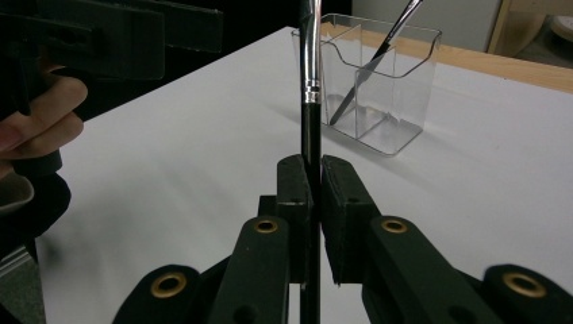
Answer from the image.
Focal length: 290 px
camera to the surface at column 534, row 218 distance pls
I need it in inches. about 8.5 in
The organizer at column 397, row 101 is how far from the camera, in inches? about 9.8 in
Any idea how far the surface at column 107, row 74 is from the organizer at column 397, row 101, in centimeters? about 21.5 cm
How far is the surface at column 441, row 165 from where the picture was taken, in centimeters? about 26.8 cm
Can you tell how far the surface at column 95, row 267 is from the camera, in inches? about 9.9 in
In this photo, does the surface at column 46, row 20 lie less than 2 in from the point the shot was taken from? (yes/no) no
